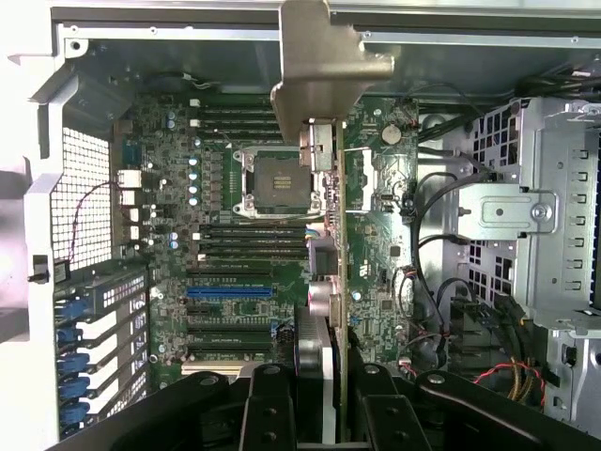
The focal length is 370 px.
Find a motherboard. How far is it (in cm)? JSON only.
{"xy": [232, 211], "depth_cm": 38.9}
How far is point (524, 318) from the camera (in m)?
0.313
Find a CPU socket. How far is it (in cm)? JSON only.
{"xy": [280, 188], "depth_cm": 38.6}
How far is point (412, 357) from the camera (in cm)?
40.2
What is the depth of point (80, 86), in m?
0.253
